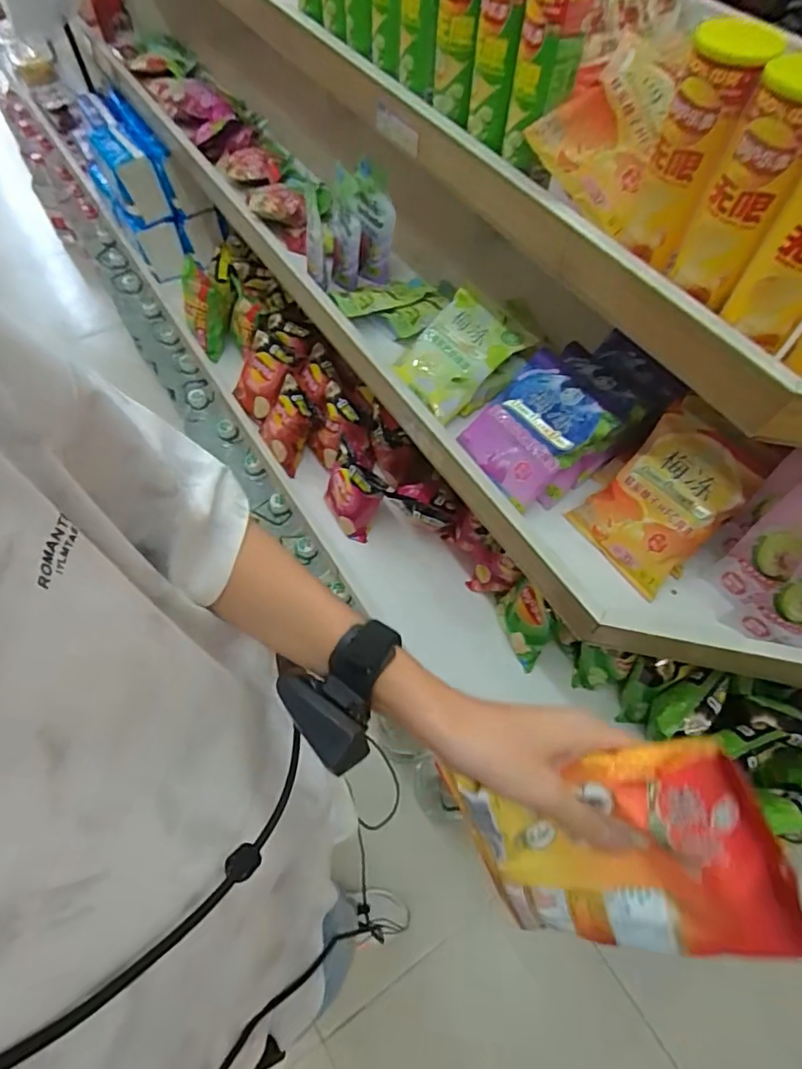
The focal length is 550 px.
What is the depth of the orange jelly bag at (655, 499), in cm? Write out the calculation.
Edge pixels: (737, 433), (610, 564)
Actual size ≈ 24.6 cm
Size in the image = √((737 - 610)² + (564 - 433)²) = 182 px
Distance = focal length × actual size / size in the image = 550 × 24.6 / 182 = 74.3 cm
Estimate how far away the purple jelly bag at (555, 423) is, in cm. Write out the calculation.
Edge pixels: (492, 482), (609, 374)
Actual size ≈ 23.3 cm
Size in the image = √((609 - 492)² + (482 - 374)²) = 159 px
Distance = focal length × actual size / size in the image = 550 × 23.3 / 159 = 80.6 cm
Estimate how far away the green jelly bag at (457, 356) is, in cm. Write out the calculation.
Edge pixels: (414, 394), (501, 310)
Actual size ≈ 19.5 cm
Size in the image = √((501 - 414)² + (394 - 310)²) = 121 px
Distance = focal length × actual size / size in the image = 550 × 19.5 / 121 = 88.6 cm
